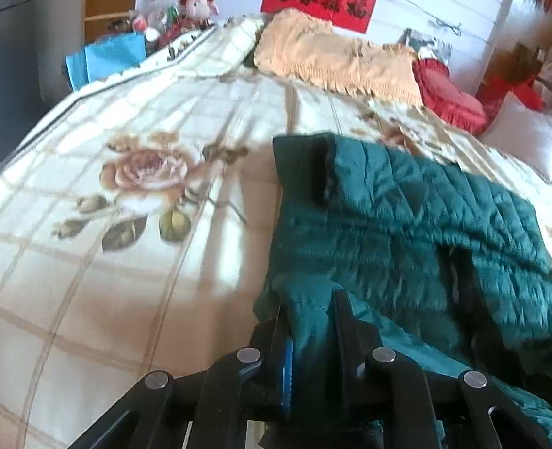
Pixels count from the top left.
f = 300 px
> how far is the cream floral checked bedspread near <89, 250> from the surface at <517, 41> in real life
182.9 cm
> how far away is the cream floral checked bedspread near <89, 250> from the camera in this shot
29.8 cm
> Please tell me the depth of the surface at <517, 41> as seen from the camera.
92.4 cm
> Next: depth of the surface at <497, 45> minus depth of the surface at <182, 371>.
75.2 cm
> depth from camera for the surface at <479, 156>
68.0 cm
